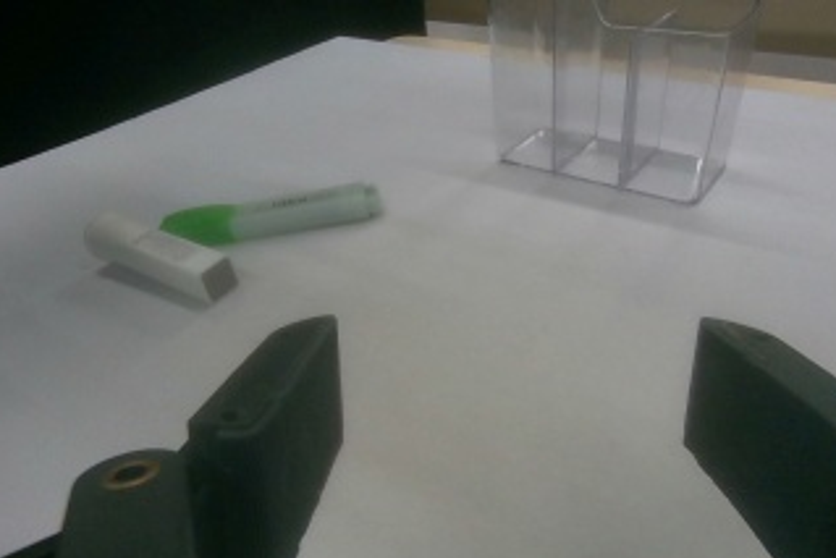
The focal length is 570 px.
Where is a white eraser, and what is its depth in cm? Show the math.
Location: (184, 265)
Opposite edges: (152, 277), (169, 233)
Size in pixels = √((169 − 152)² + (277 − 233)²) = 47 px
Physical size ≈ 2.3 cm
Distance from the camera = focal length × physical size / size in pixels = 570 × 2.3 / 47 = 27.9 cm
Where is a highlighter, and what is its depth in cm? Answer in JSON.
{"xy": [347, 203], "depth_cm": 31.4}
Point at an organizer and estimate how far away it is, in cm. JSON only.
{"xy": [617, 72], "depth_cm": 28.2}
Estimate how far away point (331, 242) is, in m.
0.307
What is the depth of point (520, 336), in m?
0.238
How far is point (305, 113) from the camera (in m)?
0.454
